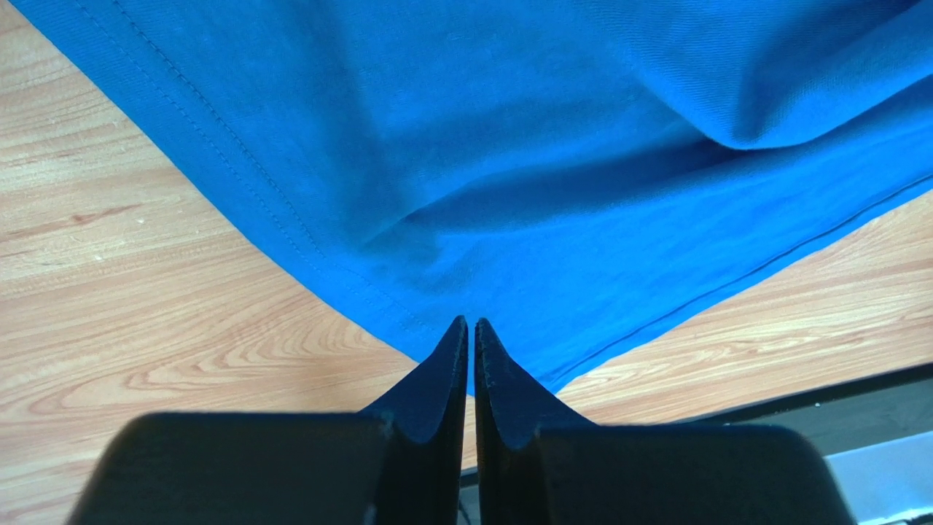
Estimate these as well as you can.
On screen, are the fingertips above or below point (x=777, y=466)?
Above.
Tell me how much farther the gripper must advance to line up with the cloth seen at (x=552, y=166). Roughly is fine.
Approximately 0.04 meters.
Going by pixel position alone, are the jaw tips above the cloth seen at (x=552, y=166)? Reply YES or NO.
NO.
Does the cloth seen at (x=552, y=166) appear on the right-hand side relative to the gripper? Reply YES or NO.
YES.
